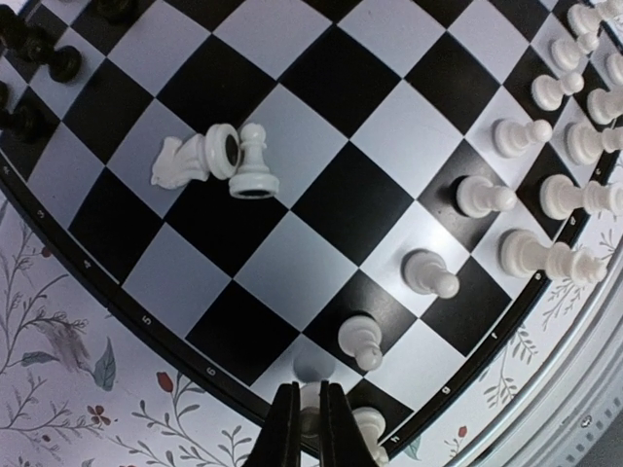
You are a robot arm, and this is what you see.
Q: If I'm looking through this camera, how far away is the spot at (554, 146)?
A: 114 millimetres
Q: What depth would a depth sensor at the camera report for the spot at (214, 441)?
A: 138 millimetres
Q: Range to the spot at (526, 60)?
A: 110 millimetres
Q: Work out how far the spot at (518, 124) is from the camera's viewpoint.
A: 105 millimetres
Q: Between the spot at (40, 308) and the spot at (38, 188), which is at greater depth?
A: the spot at (40, 308)
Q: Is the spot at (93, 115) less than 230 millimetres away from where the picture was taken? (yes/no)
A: yes
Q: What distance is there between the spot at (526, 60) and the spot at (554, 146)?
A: 39 millimetres
